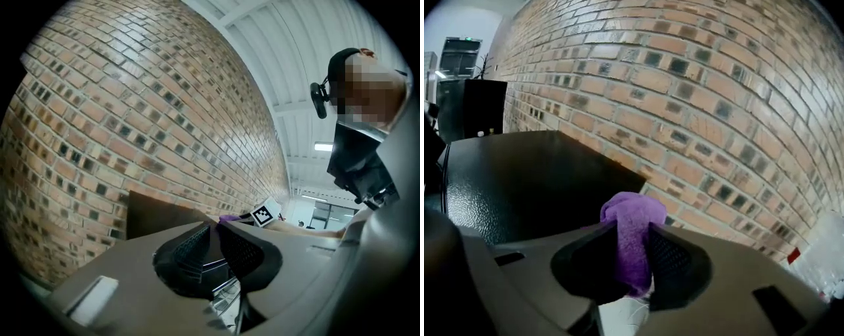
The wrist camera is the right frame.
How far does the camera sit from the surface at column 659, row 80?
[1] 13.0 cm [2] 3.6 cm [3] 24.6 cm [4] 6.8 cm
[3]
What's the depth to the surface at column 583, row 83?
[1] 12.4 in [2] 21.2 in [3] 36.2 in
[1]
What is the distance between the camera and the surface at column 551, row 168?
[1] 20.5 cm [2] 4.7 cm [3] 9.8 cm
[1]
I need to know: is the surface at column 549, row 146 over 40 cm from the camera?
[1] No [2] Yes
[1]
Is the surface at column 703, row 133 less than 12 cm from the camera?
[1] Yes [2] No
[2]
